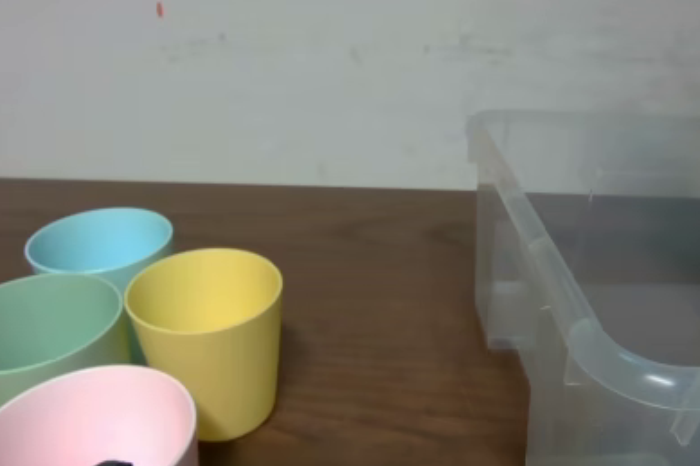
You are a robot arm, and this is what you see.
Query: Is the yellow cup at column 204, row 297's width under 3.3cm? Write 1 for yes and 0 for no.
Result: 0
Query: How long is the yellow cup at column 204, row 297 physically? Tell me briefly.
Result: Approximately 10.2cm.
Query: What distance separates the light blue cup at column 107, row 243 from the camera? Tell me briefly.
Result: Depth: 35.9cm.
Query: Please tell me the depth of the container at column 627, row 200 as seen from the camera. Tell me briefly.
Result: Roughly 41.3cm from the viewpoint.
Query: The yellow cup at column 204, row 297 is how far from the light blue cup at column 107, row 243? Tell me briefly.
Result: Estimated: 8.2cm.
